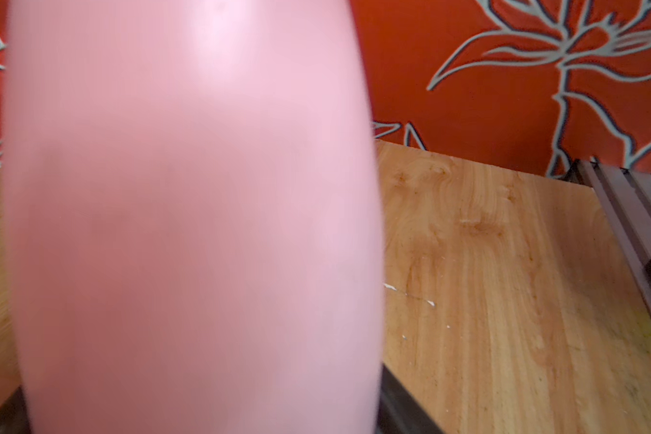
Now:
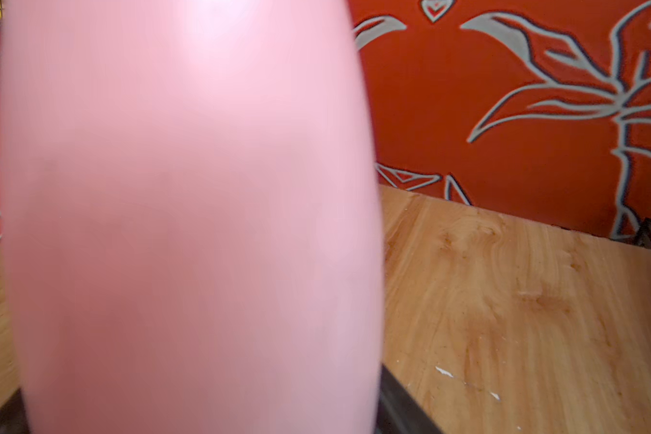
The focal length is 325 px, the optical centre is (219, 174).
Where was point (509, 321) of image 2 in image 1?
[450, 244]
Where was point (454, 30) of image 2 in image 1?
out of view
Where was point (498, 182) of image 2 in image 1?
[452, 128]
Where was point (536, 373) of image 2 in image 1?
[467, 284]
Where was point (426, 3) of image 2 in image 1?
out of view
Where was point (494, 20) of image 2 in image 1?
out of view
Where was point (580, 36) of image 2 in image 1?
out of view
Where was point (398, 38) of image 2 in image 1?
out of view
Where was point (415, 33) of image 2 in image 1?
out of view
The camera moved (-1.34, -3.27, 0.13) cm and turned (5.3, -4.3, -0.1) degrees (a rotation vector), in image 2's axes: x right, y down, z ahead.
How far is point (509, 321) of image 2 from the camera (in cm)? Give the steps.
Match in image 1: (450, 244)
Lens distortion: small, but non-square pixels can throw off triangulation
Estimated depth ≈ 30.3 cm
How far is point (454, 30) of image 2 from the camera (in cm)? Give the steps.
Match in image 1: out of view, so can't triangulate
Estimated depth ≈ 47.4 cm
